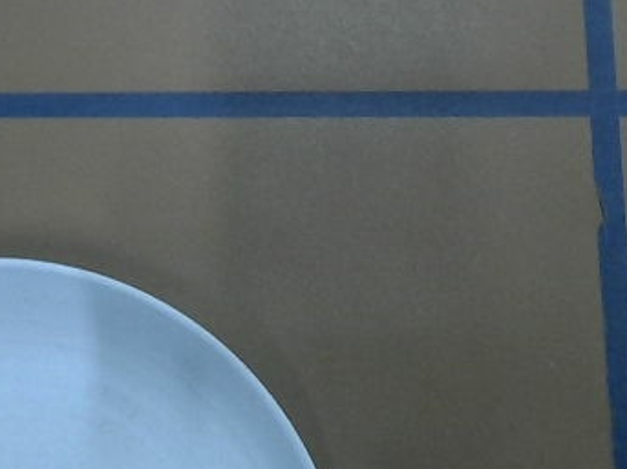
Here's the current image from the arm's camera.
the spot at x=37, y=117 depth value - 31 centimeters
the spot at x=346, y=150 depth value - 31 centimeters
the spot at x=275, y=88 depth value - 31 centimeters
